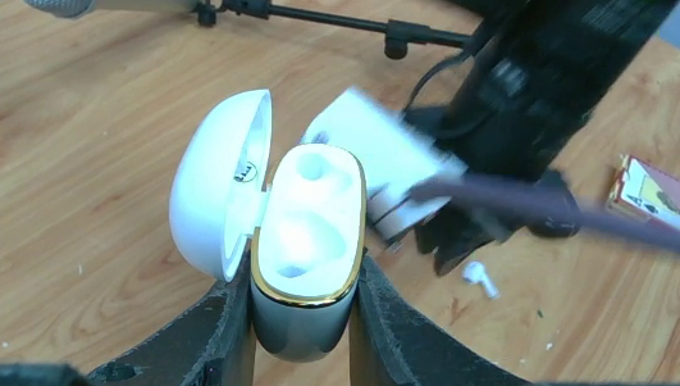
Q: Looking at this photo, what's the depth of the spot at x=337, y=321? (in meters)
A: about 0.111 m
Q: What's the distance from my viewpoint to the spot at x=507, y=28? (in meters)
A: about 0.240 m
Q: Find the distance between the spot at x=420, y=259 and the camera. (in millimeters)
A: about 431 mm
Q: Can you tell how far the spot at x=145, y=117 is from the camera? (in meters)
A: about 0.461 m
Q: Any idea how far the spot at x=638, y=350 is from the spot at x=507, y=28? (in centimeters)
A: about 30.1 cm
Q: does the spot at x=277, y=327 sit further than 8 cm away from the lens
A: yes
